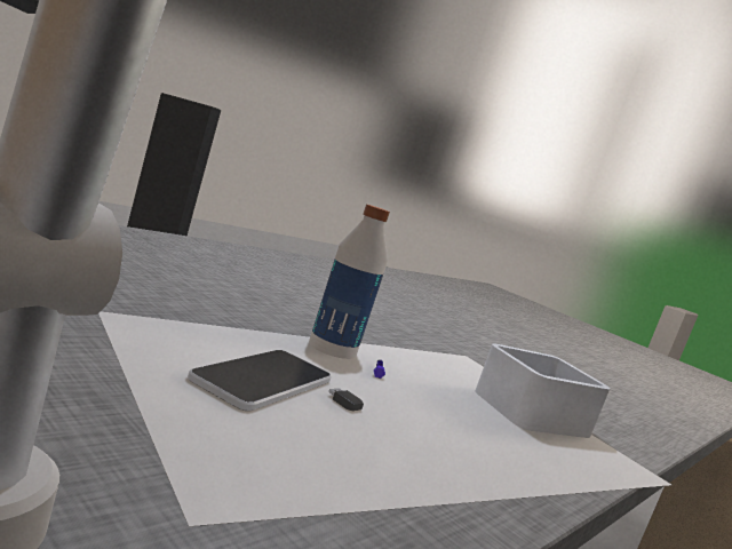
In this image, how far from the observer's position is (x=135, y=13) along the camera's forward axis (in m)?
0.210

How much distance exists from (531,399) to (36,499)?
51.5 cm

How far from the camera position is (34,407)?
25.3cm

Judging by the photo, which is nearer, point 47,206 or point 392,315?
point 47,206

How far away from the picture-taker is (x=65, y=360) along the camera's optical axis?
1.528 feet

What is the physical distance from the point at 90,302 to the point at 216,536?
0.154m

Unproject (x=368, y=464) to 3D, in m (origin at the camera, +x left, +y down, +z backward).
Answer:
(-0.002, 0.149, -0.456)

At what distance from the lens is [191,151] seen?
2.045m

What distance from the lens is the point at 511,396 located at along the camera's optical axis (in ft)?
2.208

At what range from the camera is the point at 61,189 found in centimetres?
22.2

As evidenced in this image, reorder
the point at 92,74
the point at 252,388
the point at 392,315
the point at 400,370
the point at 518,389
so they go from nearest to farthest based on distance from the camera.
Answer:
the point at 92,74 < the point at 252,388 < the point at 518,389 < the point at 400,370 < the point at 392,315

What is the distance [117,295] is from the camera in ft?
2.165

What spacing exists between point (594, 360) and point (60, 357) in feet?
3.427

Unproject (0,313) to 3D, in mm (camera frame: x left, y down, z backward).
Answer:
(144, 16, -230)

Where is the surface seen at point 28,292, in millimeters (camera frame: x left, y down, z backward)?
(132, 7, -227)

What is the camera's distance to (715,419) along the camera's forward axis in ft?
3.386

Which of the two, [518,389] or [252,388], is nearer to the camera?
[252,388]

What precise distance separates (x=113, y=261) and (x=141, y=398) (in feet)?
0.748

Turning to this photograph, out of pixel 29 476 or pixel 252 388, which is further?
pixel 252 388

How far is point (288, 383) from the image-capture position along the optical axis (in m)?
0.544

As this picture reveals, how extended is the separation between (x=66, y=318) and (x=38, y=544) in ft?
1.059

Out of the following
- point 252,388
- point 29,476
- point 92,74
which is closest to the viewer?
point 92,74
